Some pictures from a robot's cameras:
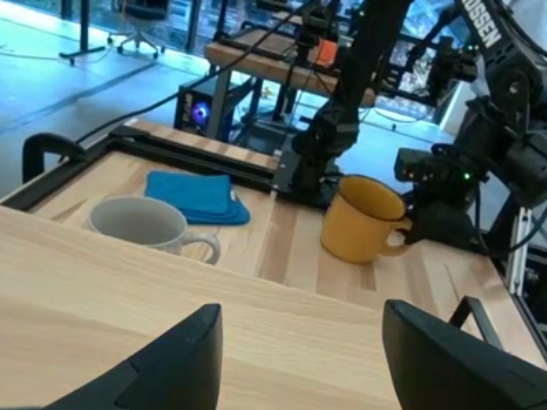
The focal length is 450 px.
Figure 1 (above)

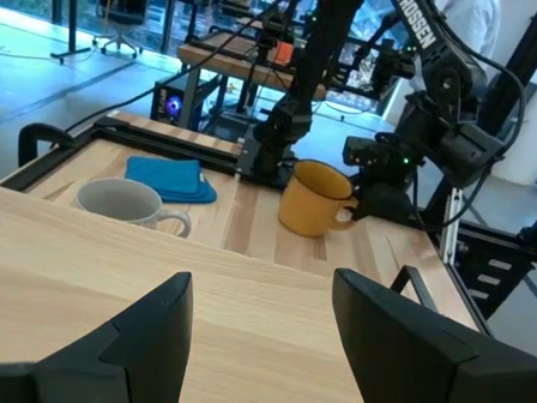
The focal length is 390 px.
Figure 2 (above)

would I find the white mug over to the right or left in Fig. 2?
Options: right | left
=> left
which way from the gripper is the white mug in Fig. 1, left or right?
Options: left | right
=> left
